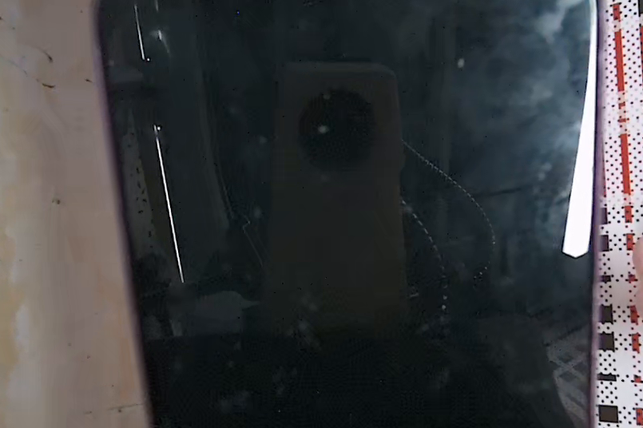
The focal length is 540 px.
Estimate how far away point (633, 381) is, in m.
0.62
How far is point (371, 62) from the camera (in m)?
0.08
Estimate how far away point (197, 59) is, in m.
0.08
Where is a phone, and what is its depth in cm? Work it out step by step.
Pixel: (350, 84)
Edges: (136, 327), (593, 327)
Size in pixels = 593 - 136 = 457 px
Physical size: about 7.3 cm
Distance = focal length * physical size / size in pixels = 540 * 7.3 / 457 = 8.6 cm
